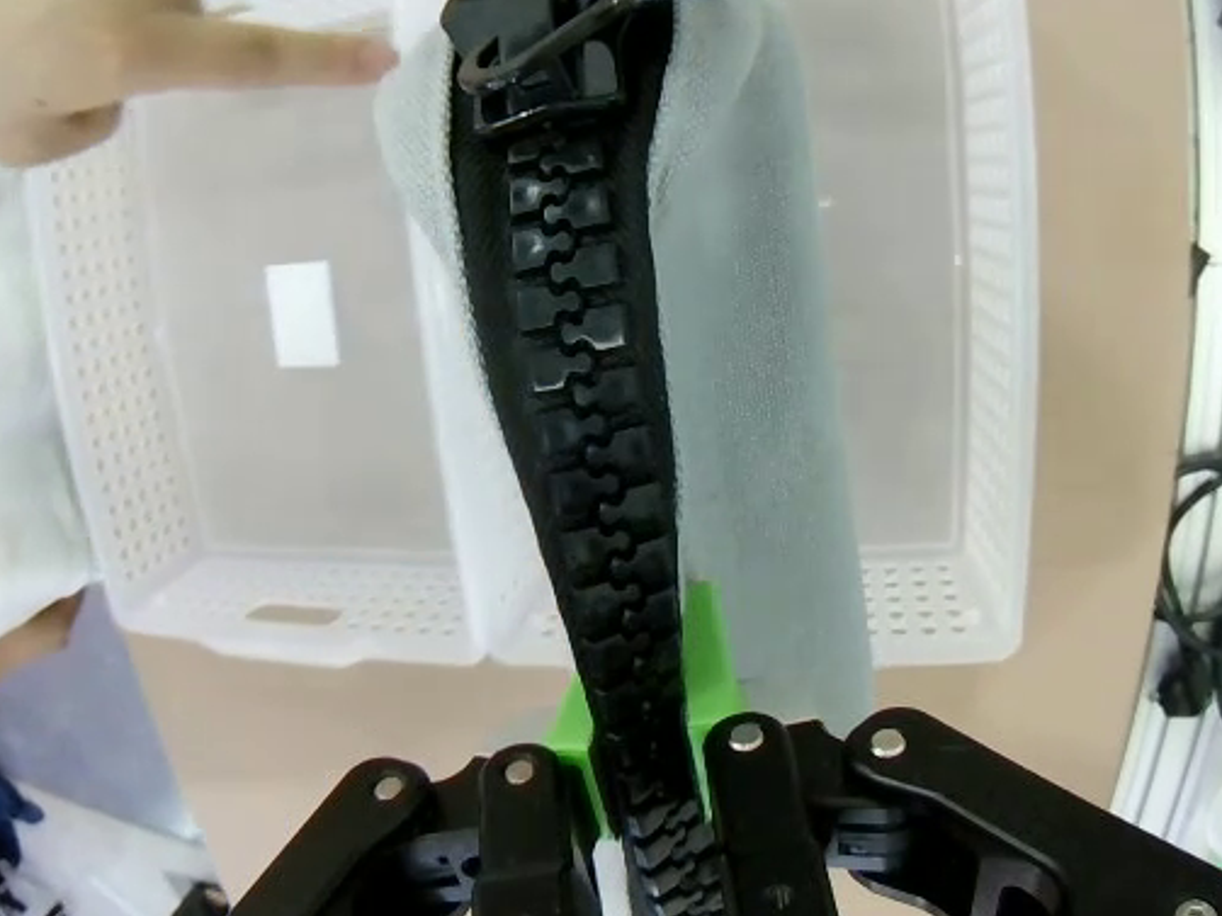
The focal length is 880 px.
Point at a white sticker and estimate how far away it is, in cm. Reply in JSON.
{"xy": [302, 309], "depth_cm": 40.6}
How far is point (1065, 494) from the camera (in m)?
0.365
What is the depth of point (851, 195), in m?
0.349
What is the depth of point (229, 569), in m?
0.436
